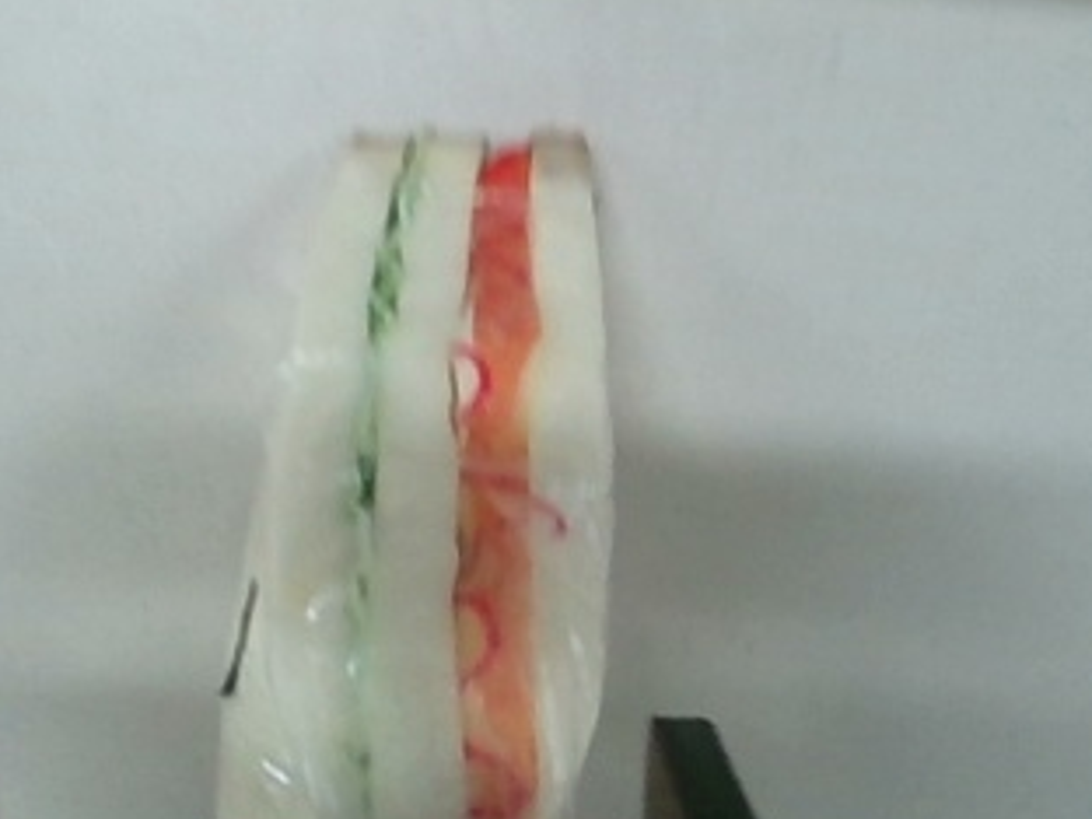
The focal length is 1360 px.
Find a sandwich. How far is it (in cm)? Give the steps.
Position in the image: (428, 586)
Edge pixels: (242, 568), (607, 608)
Size in the image = √((607 - 242)² + (608 - 568)²) = 367 px
True size ≈ 5.4 cm
Depth = focal length × true size / size in the image = 1360 × 5.4 / 367 = 20.0 cm
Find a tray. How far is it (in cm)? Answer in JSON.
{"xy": [1048, 372], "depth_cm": 25.8}
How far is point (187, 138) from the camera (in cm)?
25.6
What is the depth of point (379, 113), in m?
0.255
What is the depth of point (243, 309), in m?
0.258
